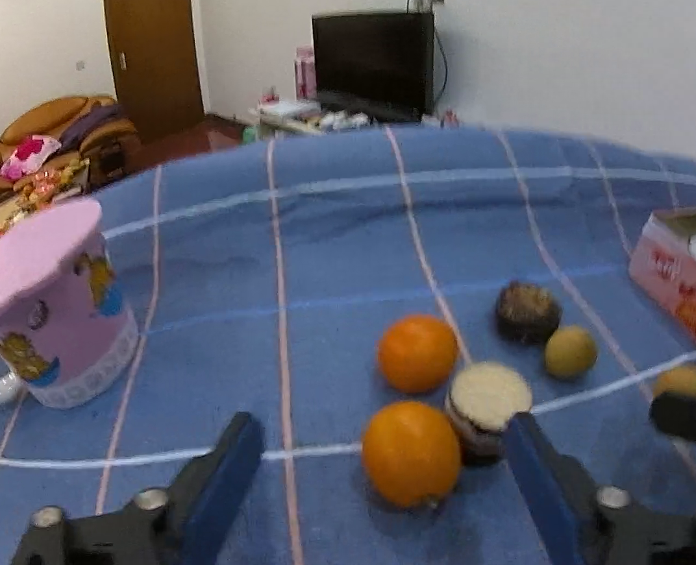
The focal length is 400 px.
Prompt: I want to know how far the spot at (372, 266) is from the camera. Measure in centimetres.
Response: 24.7

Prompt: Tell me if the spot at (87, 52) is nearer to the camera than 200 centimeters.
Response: no

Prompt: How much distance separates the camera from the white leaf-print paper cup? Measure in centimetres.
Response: not in this picture

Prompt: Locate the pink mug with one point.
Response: (50, 320)

